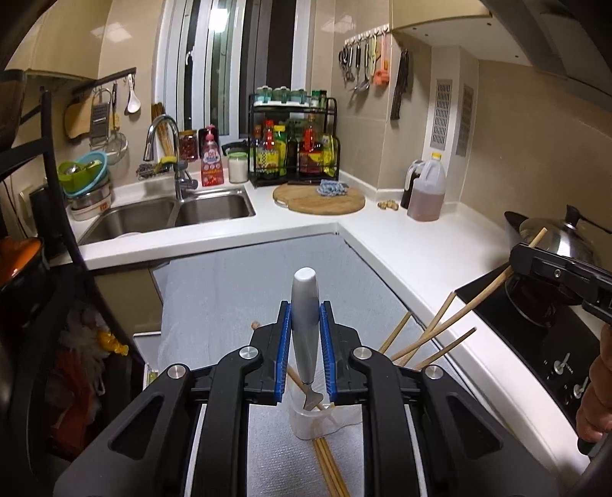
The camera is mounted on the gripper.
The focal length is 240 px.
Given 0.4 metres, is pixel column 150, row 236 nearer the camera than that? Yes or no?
No.
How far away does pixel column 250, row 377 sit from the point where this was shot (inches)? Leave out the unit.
2.7
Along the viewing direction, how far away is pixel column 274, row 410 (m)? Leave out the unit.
0.284
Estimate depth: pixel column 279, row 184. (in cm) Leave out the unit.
100.8
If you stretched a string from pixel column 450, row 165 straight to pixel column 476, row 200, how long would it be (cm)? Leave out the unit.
19.3
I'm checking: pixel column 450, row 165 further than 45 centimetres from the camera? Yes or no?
Yes.
